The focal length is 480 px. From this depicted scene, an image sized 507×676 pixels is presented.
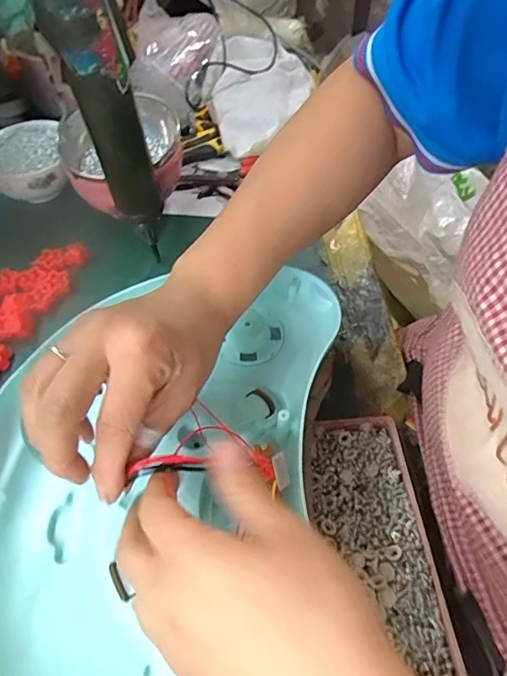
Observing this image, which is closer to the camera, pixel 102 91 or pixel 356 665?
pixel 356 665

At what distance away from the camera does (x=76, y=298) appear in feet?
1.447

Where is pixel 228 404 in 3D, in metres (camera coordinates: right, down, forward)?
(-0.017, 0.044, 0.321)

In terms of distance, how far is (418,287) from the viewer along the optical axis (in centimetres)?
99.9

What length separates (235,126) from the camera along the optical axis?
57.2cm

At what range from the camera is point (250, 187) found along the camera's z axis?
0.308m

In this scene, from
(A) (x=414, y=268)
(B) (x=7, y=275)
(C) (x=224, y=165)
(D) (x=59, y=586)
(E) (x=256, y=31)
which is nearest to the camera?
(D) (x=59, y=586)

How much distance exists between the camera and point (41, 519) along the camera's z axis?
0.279 metres

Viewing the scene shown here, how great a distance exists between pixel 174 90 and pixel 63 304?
29.5cm

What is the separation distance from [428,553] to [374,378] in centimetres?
13.4

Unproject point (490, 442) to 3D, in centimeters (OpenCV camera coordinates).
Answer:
(11.4, 5.0, 23.9)

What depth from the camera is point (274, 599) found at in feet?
0.532

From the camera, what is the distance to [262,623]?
158 millimetres

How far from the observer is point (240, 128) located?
1.874 feet

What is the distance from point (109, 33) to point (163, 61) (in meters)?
0.307

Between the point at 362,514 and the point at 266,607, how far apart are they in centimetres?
17.4

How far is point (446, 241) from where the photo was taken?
3.177ft

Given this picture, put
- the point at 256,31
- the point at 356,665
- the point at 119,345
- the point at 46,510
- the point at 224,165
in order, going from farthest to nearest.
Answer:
the point at 256,31 → the point at 224,165 → the point at 46,510 → the point at 119,345 → the point at 356,665

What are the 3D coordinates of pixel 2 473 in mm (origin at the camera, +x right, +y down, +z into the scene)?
(-150, 81, 279)

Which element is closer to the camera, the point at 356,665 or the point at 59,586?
the point at 356,665

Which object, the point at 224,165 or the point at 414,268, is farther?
the point at 414,268

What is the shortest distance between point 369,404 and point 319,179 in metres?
0.174

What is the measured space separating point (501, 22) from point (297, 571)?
0.849 ft
